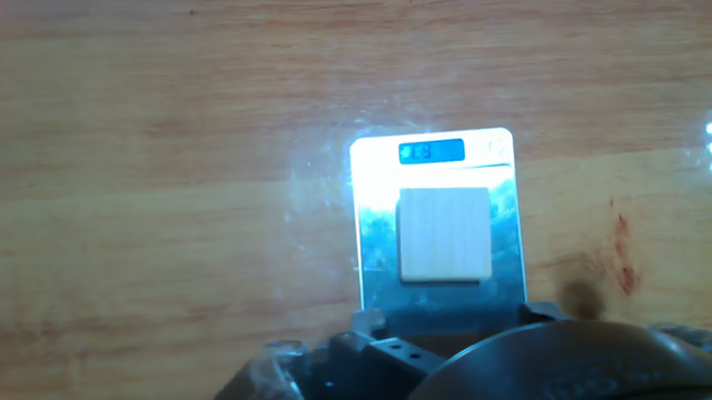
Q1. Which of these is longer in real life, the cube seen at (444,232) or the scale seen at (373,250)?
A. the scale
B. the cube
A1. A. the scale

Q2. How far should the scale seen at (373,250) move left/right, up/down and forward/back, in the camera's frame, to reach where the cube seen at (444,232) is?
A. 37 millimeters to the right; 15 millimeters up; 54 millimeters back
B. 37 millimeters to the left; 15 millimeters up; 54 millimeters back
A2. A. 37 millimeters to the right; 15 millimeters up; 54 millimeters back

